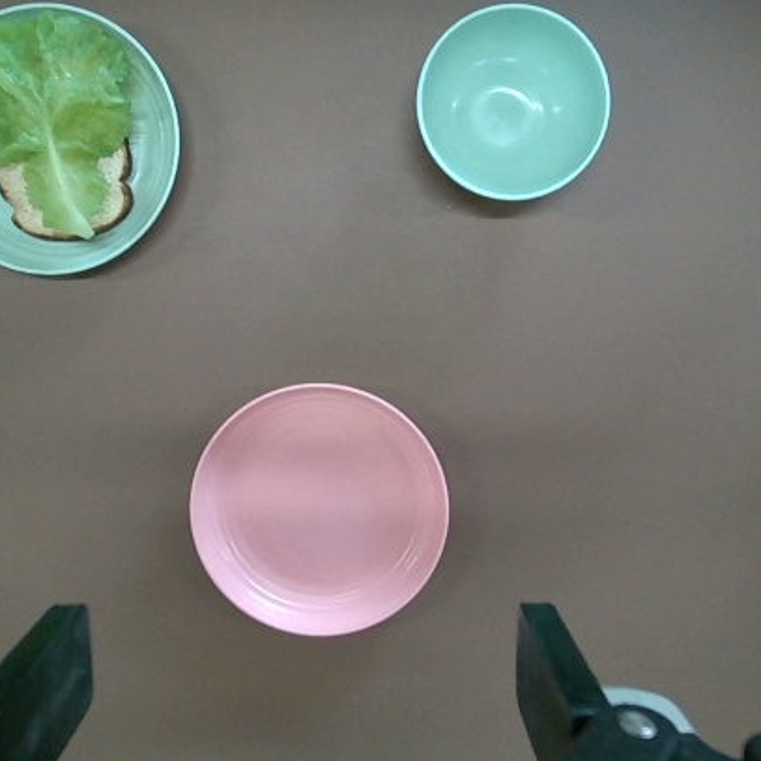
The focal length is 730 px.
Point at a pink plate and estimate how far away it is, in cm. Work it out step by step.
Location: (318, 487)
Endpoints: (191, 509), (447, 509)
Apparent size = 447 − 191 = 256 px
True size ≈ 19.5 cm
Distance = focal length × true size / apparent size = 730 × 19.5 / 256 = 55.6 cm
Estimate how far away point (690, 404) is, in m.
0.56
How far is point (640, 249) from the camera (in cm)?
55.6
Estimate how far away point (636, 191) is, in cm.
55.3
